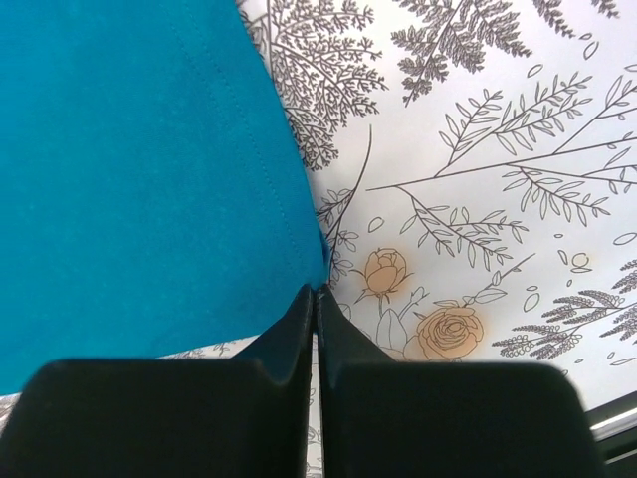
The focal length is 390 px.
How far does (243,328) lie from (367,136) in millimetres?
93

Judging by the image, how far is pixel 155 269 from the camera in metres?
0.158

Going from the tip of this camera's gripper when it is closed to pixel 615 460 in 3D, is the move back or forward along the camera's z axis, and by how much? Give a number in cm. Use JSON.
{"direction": "forward", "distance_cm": 2.8}

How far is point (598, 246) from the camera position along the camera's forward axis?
14.4 centimetres

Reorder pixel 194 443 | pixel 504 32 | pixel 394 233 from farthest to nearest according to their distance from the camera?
pixel 394 233 > pixel 504 32 > pixel 194 443

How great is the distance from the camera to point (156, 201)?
14.7cm

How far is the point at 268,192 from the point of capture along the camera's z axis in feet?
0.467

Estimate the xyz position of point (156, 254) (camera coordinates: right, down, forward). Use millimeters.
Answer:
(-64, 4, 155)

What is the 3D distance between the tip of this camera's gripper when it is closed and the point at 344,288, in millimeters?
14

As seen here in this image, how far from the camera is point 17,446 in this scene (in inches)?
1.17

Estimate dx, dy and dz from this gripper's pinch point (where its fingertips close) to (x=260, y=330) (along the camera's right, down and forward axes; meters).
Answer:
(-0.023, 0.018, 0.017)

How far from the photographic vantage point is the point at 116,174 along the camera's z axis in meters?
0.144

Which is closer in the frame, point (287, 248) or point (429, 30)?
point (429, 30)

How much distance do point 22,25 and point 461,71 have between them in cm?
14.3

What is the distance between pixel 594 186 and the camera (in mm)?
136

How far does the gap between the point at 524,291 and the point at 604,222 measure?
0.037 meters

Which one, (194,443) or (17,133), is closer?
(194,443)

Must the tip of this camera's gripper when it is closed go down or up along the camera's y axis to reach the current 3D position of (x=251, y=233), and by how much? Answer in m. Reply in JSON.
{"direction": "up", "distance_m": 0.023}

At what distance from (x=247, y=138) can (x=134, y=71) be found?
0.043 m

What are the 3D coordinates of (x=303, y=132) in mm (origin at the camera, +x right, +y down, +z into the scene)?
(-5, -38, 135)

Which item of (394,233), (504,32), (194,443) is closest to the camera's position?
(194,443)

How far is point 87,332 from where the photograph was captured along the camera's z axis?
0.171 meters

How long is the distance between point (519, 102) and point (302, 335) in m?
0.103

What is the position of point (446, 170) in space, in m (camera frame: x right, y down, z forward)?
(0.045, -0.025, 0.137)

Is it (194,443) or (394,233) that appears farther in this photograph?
(394,233)

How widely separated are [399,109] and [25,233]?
15.2 centimetres

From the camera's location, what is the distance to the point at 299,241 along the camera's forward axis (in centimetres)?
14.8
